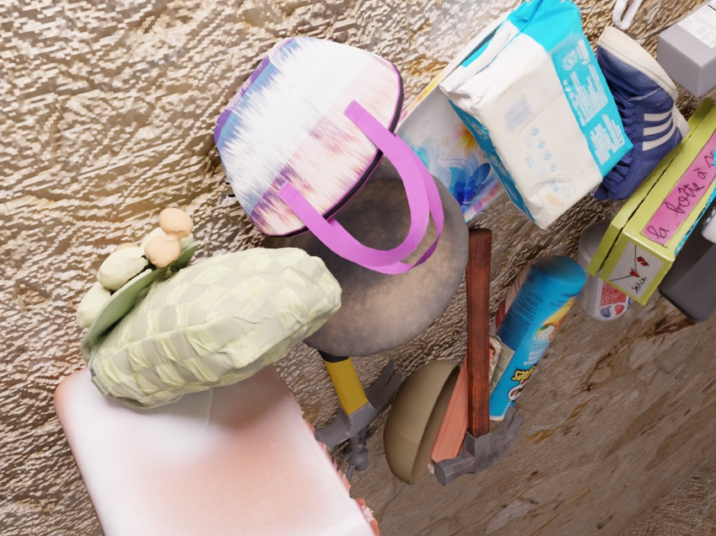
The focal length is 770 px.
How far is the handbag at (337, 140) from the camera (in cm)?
49.3
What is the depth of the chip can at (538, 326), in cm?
95.7
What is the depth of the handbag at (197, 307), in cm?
50.9
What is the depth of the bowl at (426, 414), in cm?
91.7
